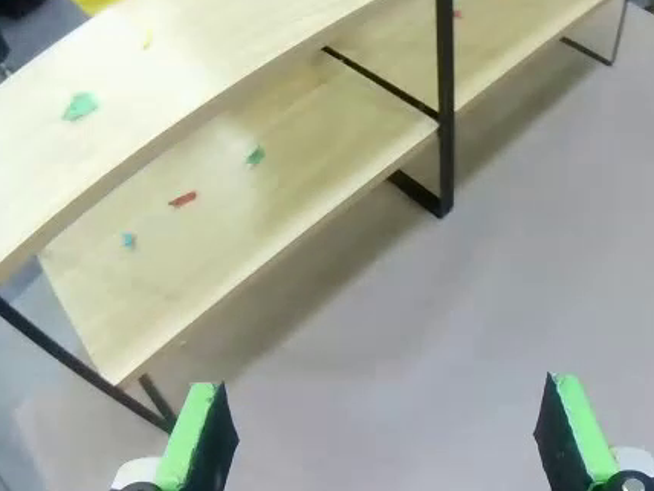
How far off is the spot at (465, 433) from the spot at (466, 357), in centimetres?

8.4 centimetres.

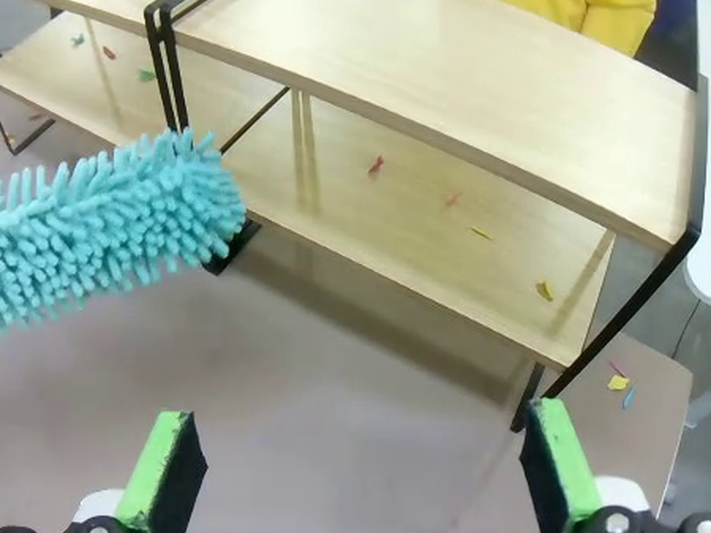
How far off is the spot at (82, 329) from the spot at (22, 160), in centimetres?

33.2 centimetres.

